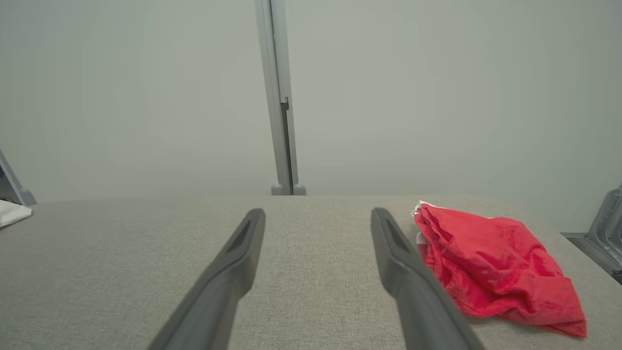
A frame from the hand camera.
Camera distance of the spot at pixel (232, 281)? That's 0.074 m.
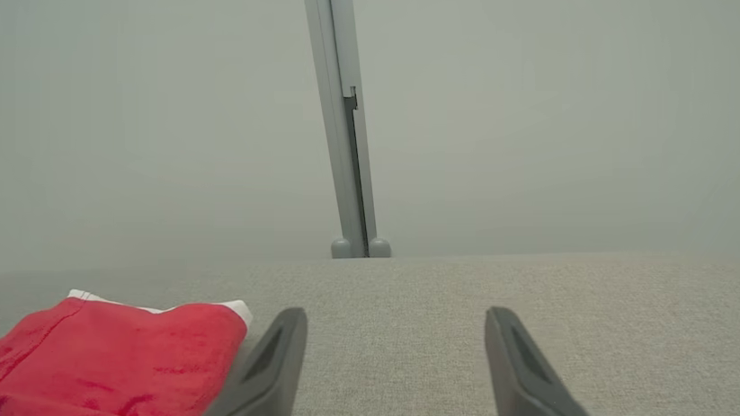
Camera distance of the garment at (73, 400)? That's 0.248 m.
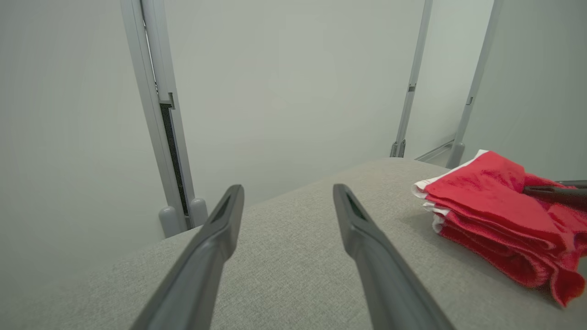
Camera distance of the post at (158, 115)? That's 0.477 m.
